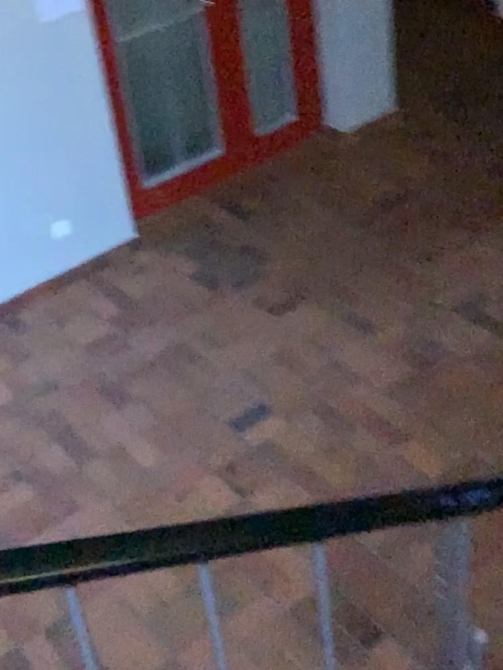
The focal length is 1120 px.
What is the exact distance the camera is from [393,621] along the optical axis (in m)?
4.02

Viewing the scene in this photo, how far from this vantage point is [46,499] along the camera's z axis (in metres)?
4.60

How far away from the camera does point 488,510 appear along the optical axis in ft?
14.3

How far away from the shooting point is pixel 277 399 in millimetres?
4978

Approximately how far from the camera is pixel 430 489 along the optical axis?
4.46 meters

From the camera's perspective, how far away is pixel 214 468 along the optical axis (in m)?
4.69

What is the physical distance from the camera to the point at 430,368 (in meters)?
5.05
